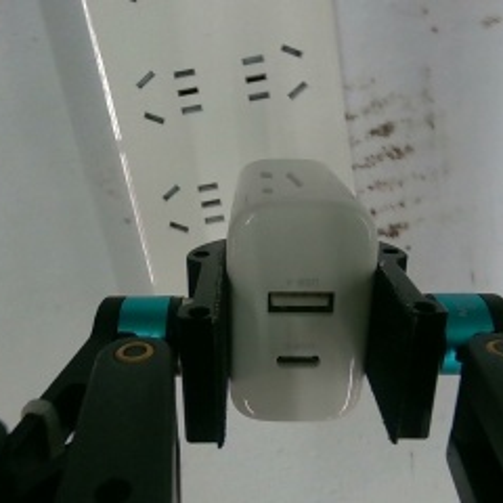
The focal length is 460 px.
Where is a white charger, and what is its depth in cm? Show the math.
Pixel: (300, 288)
Opposite edges: (233, 290), (369, 290)
Size in the image = 369 − 233 = 136 px
Real size ≈ 2.8 cm
Distance = focal length × real size ÷ size in the image = 460 × 2.8 ÷ 136 = 9.5 cm
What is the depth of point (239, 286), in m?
0.10
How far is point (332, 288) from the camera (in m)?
0.09
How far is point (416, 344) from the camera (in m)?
0.08
